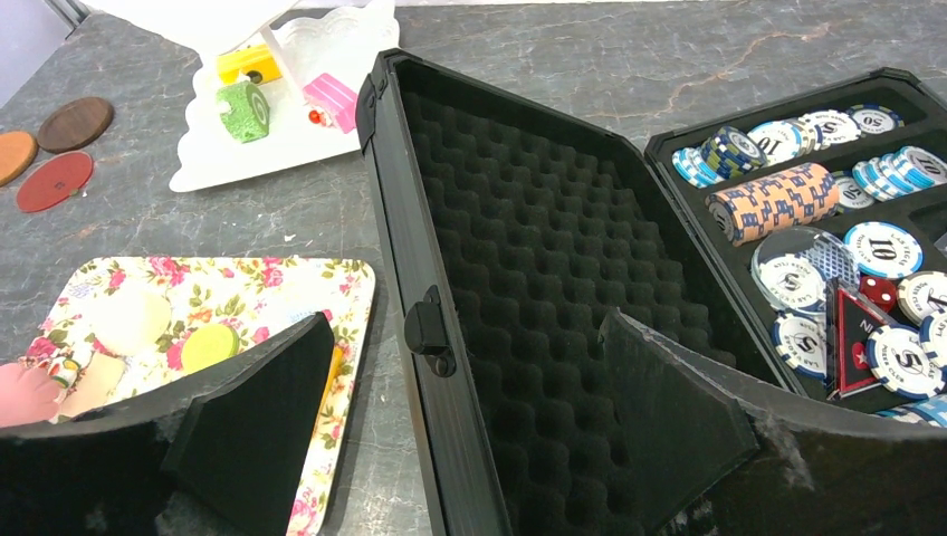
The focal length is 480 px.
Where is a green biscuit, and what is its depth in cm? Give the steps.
Location: (241, 103)
Opposite edges: (235, 84), (254, 140)
Size in the image = √((254 - 235)² + (140 - 84)²) = 59 px
True size ≈ 5.7 cm
Depth = focal length × true size / size in the image = 480 × 5.7 / 59 = 46.4 cm
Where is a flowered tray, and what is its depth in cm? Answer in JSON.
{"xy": [255, 295], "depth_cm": 41.0}
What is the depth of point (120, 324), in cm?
38.6
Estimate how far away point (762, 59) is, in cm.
46.1
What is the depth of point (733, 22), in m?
0.493
